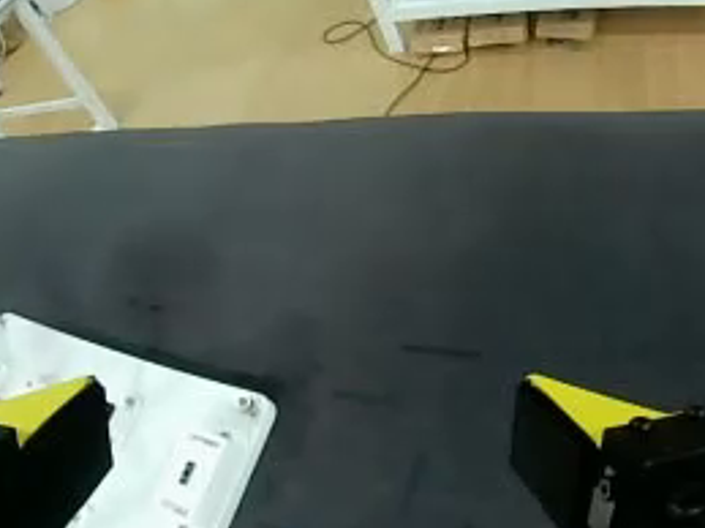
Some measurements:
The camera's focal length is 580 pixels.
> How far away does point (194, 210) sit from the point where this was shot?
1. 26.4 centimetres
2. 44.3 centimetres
2
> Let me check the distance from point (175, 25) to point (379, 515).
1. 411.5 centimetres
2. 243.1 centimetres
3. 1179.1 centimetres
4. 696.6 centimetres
2
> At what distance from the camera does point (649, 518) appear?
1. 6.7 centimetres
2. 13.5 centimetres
1
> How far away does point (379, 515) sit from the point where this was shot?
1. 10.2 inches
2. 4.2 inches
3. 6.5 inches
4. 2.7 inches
1
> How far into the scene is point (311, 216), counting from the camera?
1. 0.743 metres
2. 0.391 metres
2
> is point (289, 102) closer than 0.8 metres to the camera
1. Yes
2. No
2
